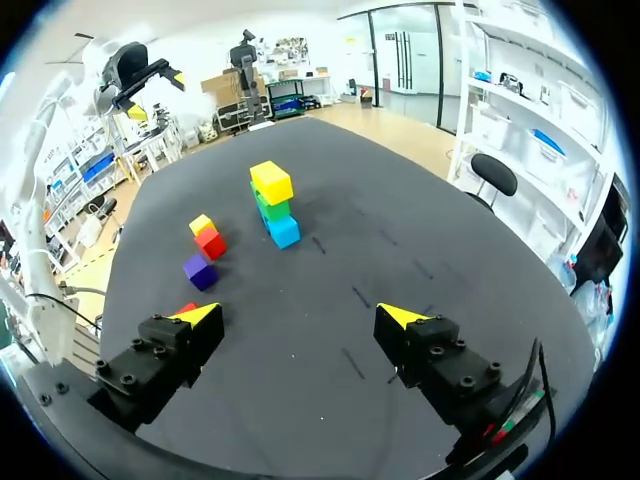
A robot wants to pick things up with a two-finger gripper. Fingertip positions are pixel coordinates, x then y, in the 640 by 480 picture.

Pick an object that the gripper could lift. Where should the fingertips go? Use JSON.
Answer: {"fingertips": [[250, 204], [294, 182]]}

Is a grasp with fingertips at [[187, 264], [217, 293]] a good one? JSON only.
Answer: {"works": true}

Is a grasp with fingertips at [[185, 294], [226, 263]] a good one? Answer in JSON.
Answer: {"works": true}

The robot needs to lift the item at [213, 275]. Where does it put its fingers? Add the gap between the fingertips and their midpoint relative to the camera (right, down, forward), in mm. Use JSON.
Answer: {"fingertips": [[187, 286], [218, 263]], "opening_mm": 53, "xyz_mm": [-133, 55, 247]}

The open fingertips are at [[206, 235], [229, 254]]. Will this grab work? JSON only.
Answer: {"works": true}

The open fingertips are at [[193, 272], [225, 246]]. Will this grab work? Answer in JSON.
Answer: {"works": false, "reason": "blocked"}

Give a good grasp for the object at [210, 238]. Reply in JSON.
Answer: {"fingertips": [[196, 259], [229, 235]]}

